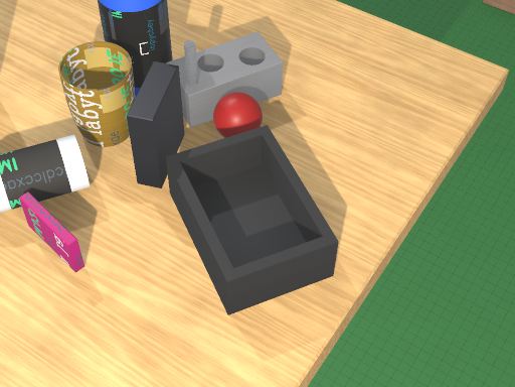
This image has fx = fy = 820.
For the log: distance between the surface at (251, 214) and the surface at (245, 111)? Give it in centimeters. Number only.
9
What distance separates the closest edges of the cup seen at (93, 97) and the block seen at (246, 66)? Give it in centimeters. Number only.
4
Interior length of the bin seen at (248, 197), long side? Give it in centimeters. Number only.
11
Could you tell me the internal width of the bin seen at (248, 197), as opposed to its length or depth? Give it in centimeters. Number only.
7
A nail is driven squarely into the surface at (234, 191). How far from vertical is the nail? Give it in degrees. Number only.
0
